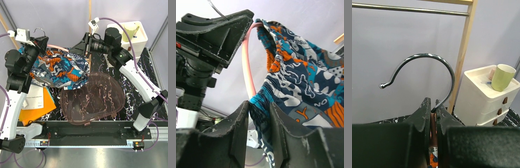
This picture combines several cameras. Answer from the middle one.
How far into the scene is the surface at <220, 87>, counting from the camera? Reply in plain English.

The depth of the surface at <220, 87> is 0.770 m.

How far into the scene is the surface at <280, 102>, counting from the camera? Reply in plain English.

The depth of the surface at <280, 102> is 0.175 m.

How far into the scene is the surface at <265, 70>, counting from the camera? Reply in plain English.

The depth of the surface at <265, 70> is 0.756 m.

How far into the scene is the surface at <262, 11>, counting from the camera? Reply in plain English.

The depth of the surface at <262, 11> is 0.569 m.

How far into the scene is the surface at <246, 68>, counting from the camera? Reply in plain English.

The depth of the surface at <246, 68> is 0.173 m.

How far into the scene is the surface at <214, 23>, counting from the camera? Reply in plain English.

The depth of the surface at <214, 23> is 0.214 m.

